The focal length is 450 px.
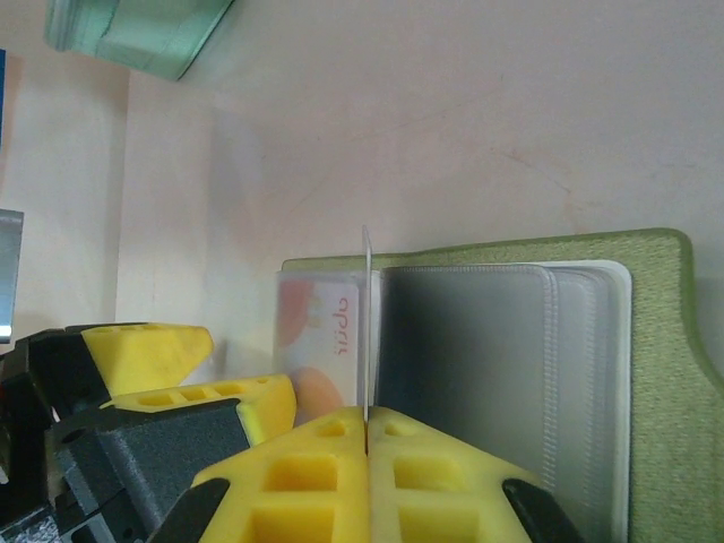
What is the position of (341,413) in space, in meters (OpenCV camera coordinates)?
(-0.004, 0.028, 0.087)

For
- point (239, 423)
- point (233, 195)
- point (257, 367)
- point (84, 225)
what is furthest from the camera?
point (84, 225)

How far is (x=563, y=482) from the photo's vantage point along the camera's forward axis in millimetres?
93

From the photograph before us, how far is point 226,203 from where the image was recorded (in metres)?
0.268

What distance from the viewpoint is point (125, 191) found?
1.813ft

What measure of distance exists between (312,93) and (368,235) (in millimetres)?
79

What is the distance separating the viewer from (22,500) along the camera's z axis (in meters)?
0.132

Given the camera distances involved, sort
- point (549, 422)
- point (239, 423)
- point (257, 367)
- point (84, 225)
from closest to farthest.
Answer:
point (549, 422), point (239, 423), point (257, 367), point (84, 225)

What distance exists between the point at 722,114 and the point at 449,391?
82 mm

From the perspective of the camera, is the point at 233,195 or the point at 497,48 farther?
the point at 233,195

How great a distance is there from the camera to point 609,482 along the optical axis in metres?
0.086

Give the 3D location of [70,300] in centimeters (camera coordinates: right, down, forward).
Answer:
(-37.9, 3.8, 57.7)

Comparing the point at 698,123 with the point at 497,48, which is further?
the point at 497,48

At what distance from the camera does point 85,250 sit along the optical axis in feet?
1.923

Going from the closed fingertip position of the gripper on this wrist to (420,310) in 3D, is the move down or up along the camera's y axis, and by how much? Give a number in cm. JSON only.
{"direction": "up", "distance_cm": 2.3}

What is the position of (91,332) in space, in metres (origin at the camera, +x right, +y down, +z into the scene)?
(-0.136, 0.031, 0.224)

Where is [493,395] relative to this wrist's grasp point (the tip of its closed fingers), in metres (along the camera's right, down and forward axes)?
(0.031, -0.004, 0.014)

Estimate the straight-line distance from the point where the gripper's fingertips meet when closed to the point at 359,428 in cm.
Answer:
1.4

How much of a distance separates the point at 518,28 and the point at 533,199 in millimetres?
45

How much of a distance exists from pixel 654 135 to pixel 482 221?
43 mm

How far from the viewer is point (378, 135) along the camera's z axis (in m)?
0.155

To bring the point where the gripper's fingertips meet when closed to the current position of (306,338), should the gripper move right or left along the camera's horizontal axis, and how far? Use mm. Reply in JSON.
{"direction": "left", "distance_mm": 21}

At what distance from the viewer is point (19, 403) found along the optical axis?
0.165 meters

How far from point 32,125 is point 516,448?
2.190 ft

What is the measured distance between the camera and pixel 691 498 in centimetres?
7.7

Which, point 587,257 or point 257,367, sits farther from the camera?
point 257,367

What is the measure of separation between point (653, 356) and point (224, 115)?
0.876 feet
